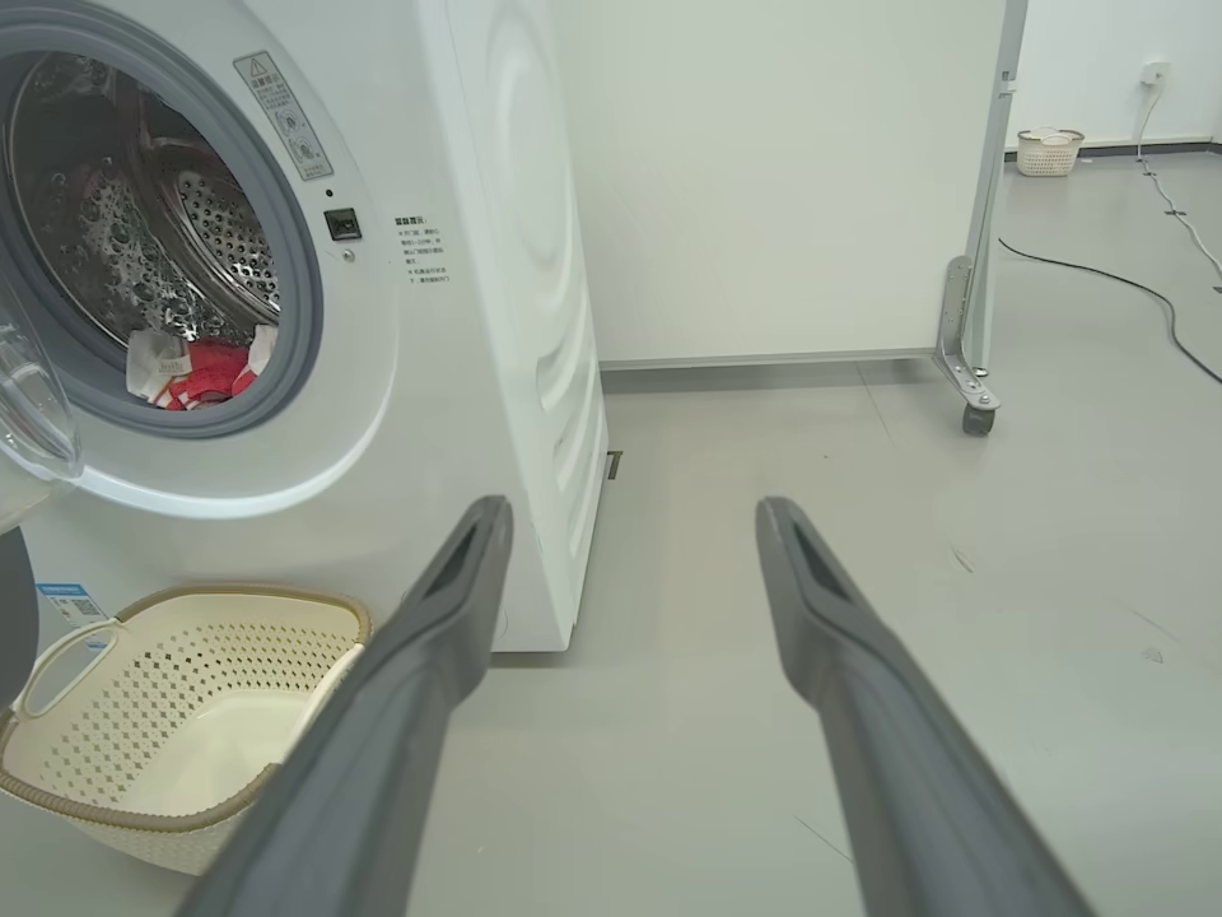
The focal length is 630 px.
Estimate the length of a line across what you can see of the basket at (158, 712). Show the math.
Actual size ≈ 22.3 cm
Edge pixels: (78, 825), (246, 590)
Size in pixels = sqrt((246 - 78)^2 + (825 - 590)^2) = 289 px
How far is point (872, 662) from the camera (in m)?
0.072
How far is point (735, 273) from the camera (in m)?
0.955
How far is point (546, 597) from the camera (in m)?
0.570
